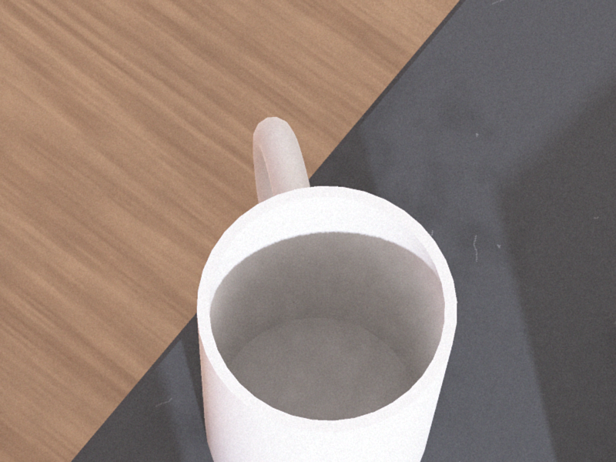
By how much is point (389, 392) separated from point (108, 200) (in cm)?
69.3

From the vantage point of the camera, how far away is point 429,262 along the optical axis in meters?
0.587

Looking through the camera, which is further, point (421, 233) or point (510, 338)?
point (510, 338)

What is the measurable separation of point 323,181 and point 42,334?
64.2 cm

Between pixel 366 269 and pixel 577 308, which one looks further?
pixel 577 308

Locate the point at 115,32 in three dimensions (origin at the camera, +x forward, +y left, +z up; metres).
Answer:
(1.386, 0.116, 0.120)

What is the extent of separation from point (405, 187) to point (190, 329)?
0.260ft

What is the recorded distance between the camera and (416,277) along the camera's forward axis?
607mm

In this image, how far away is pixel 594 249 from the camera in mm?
693

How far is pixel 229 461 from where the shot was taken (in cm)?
63.7

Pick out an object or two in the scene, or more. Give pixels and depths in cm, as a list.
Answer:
- mug (321, 322): 67.9 cm

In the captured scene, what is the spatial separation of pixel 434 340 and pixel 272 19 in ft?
2.617

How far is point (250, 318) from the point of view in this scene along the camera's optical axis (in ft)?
2.154

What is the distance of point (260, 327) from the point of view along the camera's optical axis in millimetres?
672

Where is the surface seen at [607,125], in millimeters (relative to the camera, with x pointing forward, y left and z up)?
(708, -92, 33)

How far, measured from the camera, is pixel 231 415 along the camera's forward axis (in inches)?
23.22

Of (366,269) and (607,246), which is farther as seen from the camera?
(607,246)

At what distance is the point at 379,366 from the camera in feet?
2.212
